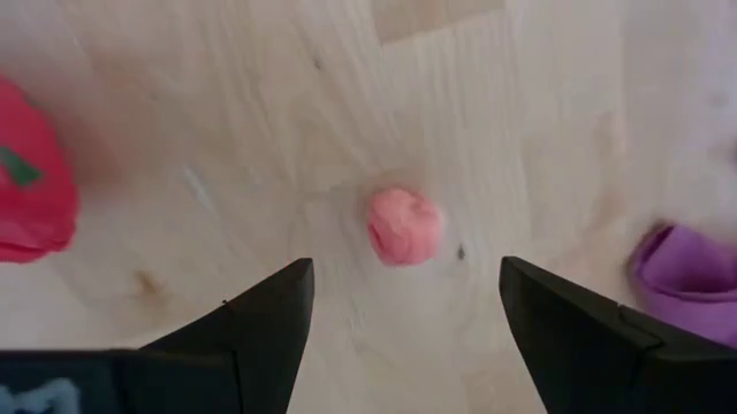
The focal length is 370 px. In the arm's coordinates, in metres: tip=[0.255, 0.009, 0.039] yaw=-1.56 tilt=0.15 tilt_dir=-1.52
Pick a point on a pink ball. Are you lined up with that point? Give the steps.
Pink ball: at (405, 217)
Spot straight below the gripper: (386, 232)
Gap right in the picture ≈ 0.007 m
Gap up in the picture ≈ 0.005 m
Picture right, in the arm's axes = (cos(yaw), sin(yaw)) = (cos(-1.56), sin(-1.56)) = (0.011, -1.000)
Picture up, in the arm's axes = (-sin(yaw), cos(yaw)) = (1.000, 0.011)
Move = gap right * picture right + gap up * picture up = 0.007 * (0.011, -1.000) + 0.005 * (1.000, 0.011) = (0.005, -0.007) m
Goal = tip + move = (0.255, 0.009) + (0.005, -0.007) = (0.260, 0.002) m
Distance to move = sqrt(0.005^2 + (-0.007)^2) = 0.009 m
Lined up (within 0.02 m)? 0.009 < 0.02, so yes
